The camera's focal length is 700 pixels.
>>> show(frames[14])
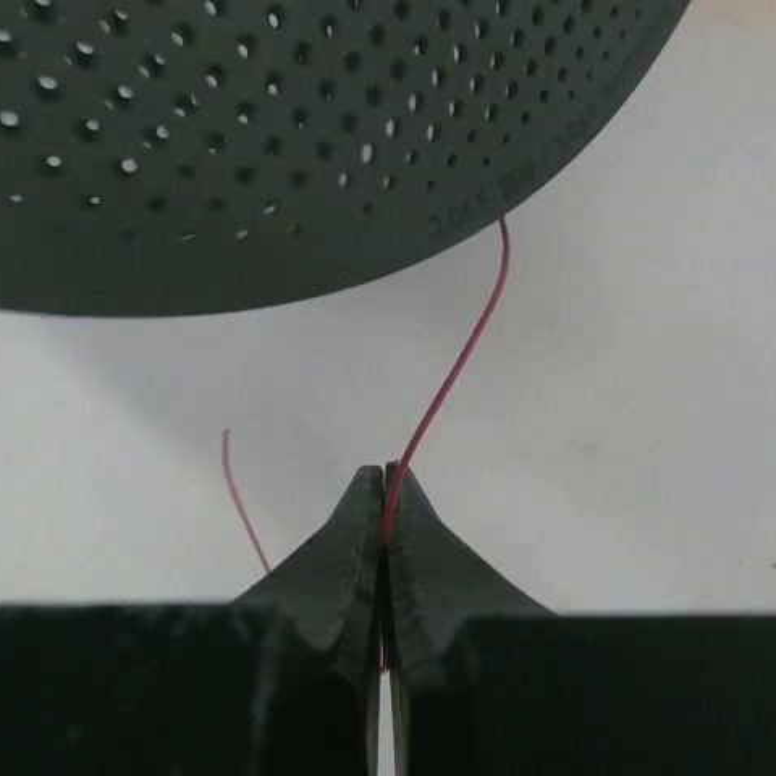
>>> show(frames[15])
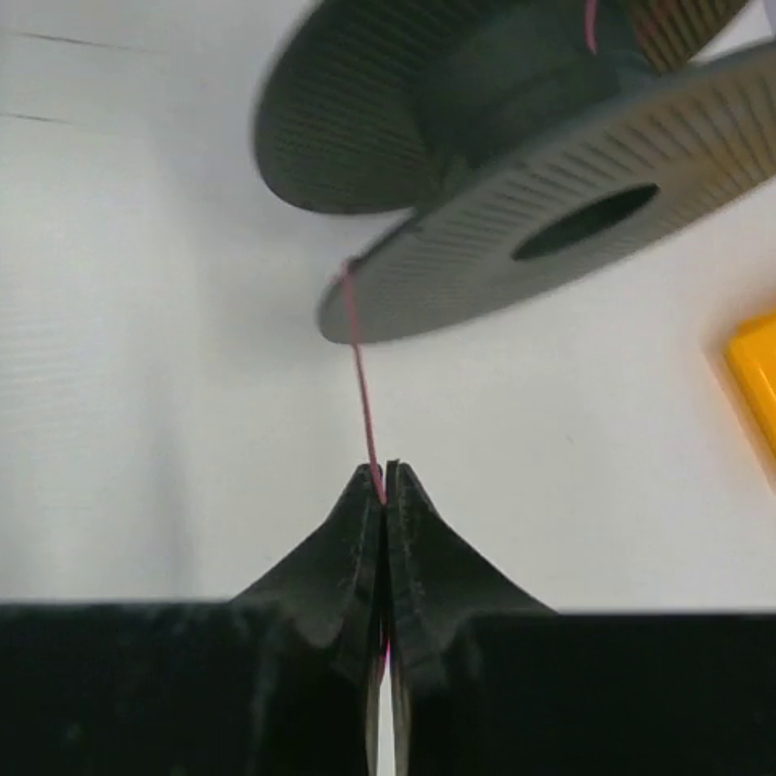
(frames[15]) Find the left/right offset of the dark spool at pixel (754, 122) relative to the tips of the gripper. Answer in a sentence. Laterally, the dark spool at pixel (754, 122) lies away from the gripper tips by 9.4 centimetres to the right.
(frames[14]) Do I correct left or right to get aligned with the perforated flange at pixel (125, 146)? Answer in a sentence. Measured against the claw, the perforated flange at pixel (125, 146) lies left.
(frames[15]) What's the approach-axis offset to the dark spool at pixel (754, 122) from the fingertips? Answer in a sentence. In the gripper's forward direction, the gap from the tips to the dark spool at pixel (754, 122) measures 8.4 centimetres.
